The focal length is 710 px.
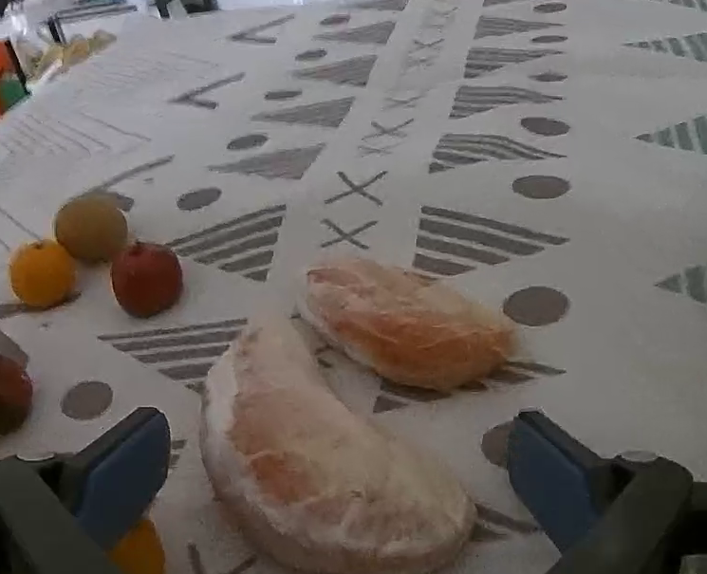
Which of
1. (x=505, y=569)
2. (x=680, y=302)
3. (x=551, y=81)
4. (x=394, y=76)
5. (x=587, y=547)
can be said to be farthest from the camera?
(x=394, y=76)

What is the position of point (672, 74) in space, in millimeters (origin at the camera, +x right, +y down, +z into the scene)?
(143, -93, 283)

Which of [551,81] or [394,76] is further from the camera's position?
[394,76]

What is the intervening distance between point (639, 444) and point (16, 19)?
2.009 m

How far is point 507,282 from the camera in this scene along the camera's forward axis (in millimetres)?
210

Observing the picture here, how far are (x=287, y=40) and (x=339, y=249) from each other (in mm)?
213

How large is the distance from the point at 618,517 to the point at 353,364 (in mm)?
126

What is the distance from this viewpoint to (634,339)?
182 mm

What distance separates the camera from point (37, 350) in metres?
0.225

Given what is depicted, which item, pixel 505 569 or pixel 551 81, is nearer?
pixel 505 569

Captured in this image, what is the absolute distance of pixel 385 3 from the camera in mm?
417

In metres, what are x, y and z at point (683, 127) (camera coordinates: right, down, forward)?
(0.129, -0.061, 0.250)

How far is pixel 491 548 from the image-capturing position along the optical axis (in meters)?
0.148

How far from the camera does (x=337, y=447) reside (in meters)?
0.161

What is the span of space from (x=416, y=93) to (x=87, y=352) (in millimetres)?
181

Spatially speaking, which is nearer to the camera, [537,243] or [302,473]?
[302,473]

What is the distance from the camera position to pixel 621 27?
332 mm

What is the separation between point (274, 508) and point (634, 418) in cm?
8.9

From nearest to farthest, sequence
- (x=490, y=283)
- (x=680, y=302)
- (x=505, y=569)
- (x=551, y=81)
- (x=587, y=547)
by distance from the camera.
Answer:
(x=587, y=547)
(x=505, y=569)
(x=680, y=302)
(x=490, y=283)
(x=551, y=81)

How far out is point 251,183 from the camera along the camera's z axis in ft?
0.886

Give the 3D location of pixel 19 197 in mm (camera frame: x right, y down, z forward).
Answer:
(-163, -42, 318)

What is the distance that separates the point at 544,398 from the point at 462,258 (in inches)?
2.38

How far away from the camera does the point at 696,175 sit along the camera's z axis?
227mm
